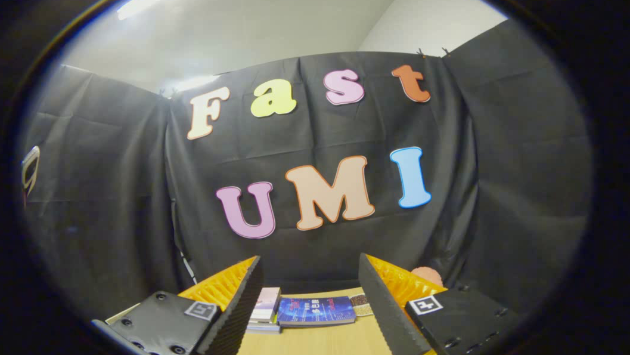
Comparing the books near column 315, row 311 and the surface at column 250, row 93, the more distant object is the surface at column 250, row 93.
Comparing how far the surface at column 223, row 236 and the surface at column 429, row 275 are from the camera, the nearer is the surface at column 429, row 275.
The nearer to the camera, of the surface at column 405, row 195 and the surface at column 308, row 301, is the surface at column 308, row 301.
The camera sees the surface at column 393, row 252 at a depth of 82.4 cm.
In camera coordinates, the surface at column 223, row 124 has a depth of 91.5 cm.
